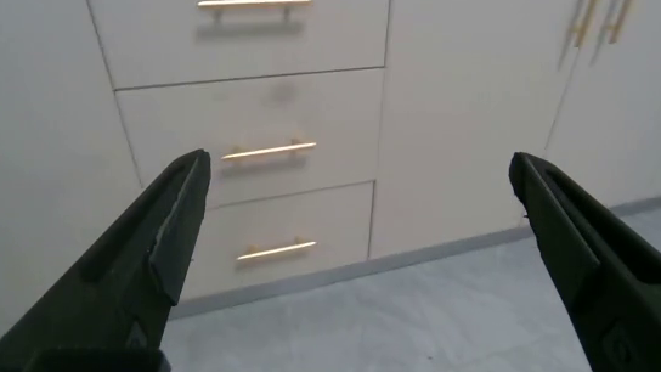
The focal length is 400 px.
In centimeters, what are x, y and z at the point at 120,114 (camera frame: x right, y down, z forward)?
(-30.6, -10.4, 58.0)

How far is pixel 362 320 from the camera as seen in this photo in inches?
32.55

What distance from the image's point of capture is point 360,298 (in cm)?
86.0

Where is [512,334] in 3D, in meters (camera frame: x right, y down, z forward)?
(0.386, 0.316, 0.849)

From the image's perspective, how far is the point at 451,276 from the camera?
913mm

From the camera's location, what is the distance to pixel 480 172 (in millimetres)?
902

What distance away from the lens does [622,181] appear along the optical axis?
44.42 inches

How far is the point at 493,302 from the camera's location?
0.89 metres

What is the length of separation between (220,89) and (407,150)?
0.38 meters

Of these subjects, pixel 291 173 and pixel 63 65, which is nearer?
pixel 63 65

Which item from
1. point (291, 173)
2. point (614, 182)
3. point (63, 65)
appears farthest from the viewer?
point (614, 182)

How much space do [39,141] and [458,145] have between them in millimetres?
732

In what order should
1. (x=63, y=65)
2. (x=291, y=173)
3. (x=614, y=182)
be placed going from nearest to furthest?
(x=63, y=65) → (x=291, y=173) → (x=614, y=182)

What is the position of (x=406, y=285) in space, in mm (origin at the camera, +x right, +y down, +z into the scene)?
(169, 219, 890)

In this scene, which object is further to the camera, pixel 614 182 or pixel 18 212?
pixel 614 182

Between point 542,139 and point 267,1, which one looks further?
point 542,139

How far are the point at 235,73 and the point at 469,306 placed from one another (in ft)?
2.23

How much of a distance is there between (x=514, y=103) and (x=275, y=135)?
0.50 m

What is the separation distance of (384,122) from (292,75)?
0.20 m

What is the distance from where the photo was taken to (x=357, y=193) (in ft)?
2.69

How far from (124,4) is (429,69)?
1.576 ft

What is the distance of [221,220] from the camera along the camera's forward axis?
0.75 m

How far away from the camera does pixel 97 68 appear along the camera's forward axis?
21.02 inches
